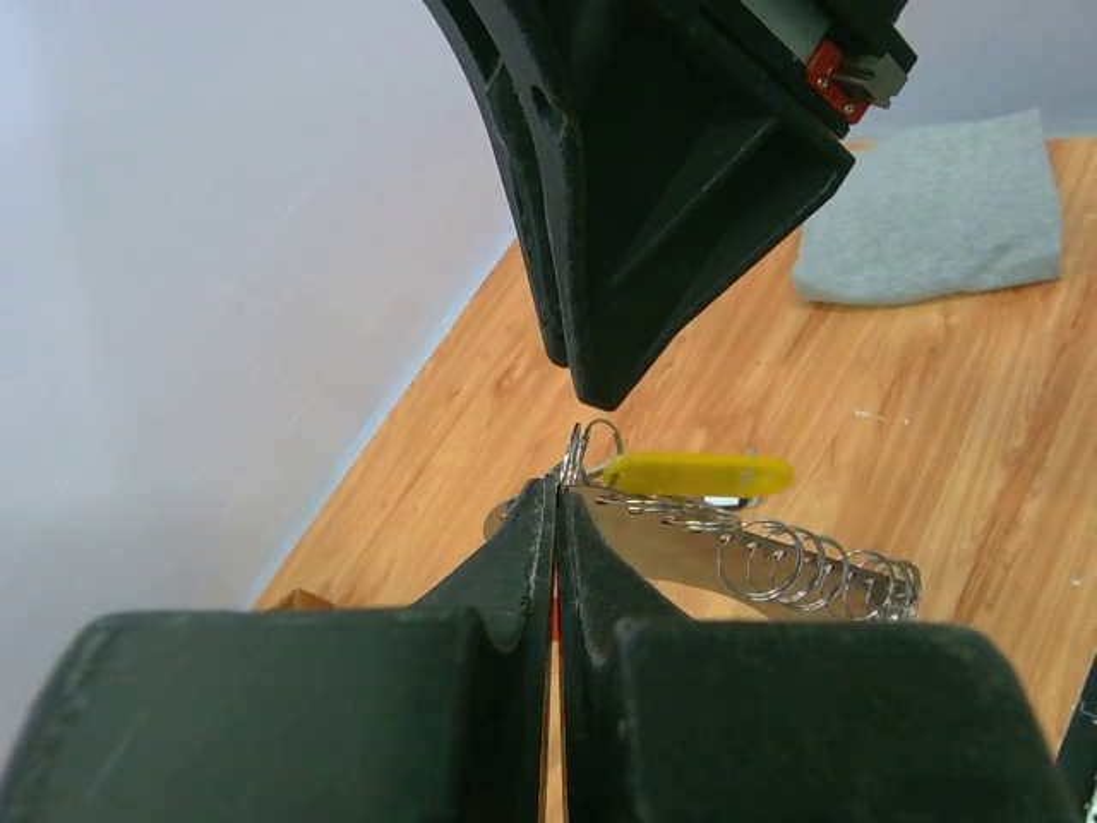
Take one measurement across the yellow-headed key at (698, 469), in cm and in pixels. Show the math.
Physical size: about 1.2 cm
Opposite edges: (697, 498), (699, 453)
Size in the image = sqrt((699 - 697)^2 + (498 - 453)^2) = 45 px
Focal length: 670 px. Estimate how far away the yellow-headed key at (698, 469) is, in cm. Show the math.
Depth = focal length * physical size / size in the image = 670 * 1.2 / 45 = 17.9 cm
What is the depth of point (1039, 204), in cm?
50.1
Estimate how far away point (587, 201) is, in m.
0.130
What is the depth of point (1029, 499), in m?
0.421
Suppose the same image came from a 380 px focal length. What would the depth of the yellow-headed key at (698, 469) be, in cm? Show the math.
Depth = focal length * physical size / size in the image = 380 * 1.2 / 45 = 10.1 cm
